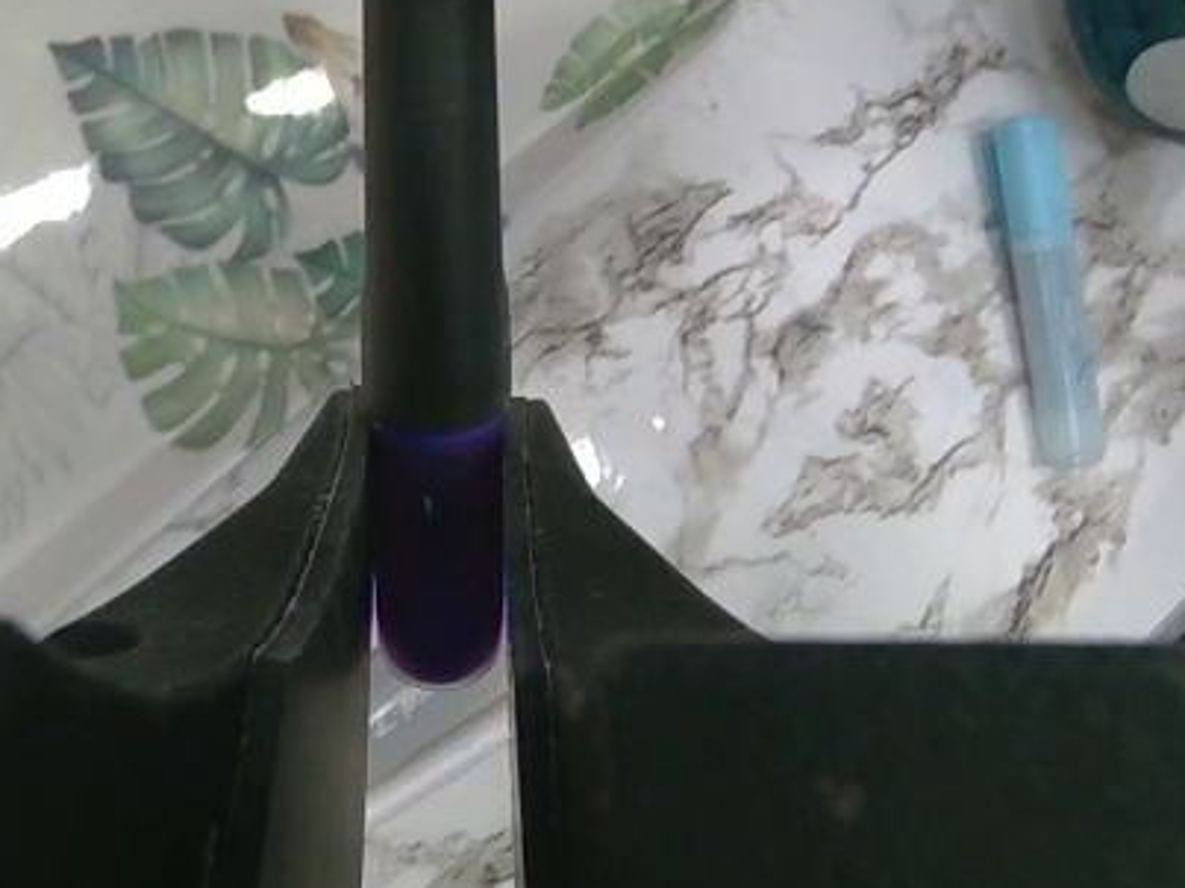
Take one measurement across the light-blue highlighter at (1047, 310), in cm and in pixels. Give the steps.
Real size: about 11.9 cm
Edges: (1015, 115), (1073, 466)
Size in pixels = sqrt((1073 - 1015)^2 + (466 - 115)^2) = 356 px
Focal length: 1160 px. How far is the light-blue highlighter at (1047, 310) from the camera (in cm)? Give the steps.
Depth = focal length * real size / size in pixels = 1160 * 11.9 / 356 = 38.8 cm
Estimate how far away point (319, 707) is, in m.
0.082
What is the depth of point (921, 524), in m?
0.356
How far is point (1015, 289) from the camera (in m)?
0.392
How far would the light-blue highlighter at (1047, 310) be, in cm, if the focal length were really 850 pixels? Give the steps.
Depth = focal length * real size / size in pixels = 850 * 11.9 / 356 = 28.4 cm
